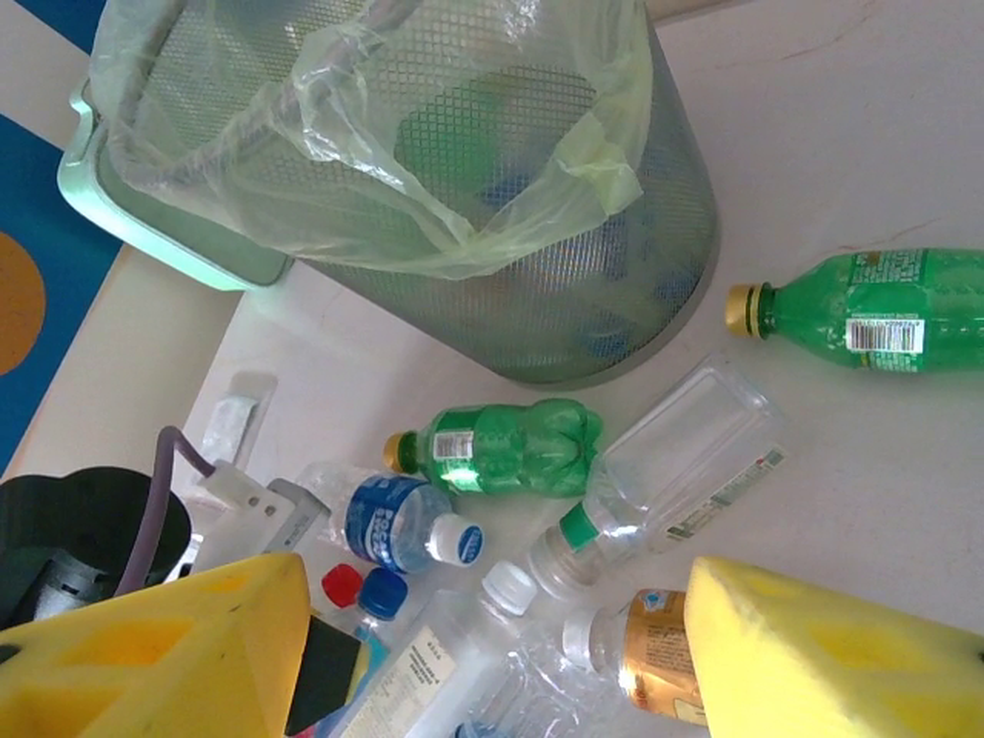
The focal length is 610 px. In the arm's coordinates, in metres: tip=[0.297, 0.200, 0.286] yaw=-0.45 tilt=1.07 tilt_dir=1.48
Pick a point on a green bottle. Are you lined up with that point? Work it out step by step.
Green bottle: at (494, 449)
Going straight down, the gripper lands at: (789, 659)
Gap right in the image ≈ -0.138 m
Gap up in the image ≈ 0.118 m
Image right, in the arm's axes = (cos(yaw), sin(yaw)) = (cos(-0.45), sin(-0.45)) = (0.900, -0.435)
Image up, in the arm's axes = (-sin(yaw), cos(yaw)) = (0.435, 0.900)
Move = gap right · image right + gap up · image up = -0.138 · (0.900, -0.435) + 0.118 · (0.435, 0.900) = (-0.073, 0.166) m
Target = tip + move = (0.297, 0.200) + (-0.073, 0.166) = (0.224, 0.366) m
Distance to move = √((-0.073)² + 0.166²) = 0.181 m
Lined up (within 0.02 m)? 0.181 ≥ 0.02, so no
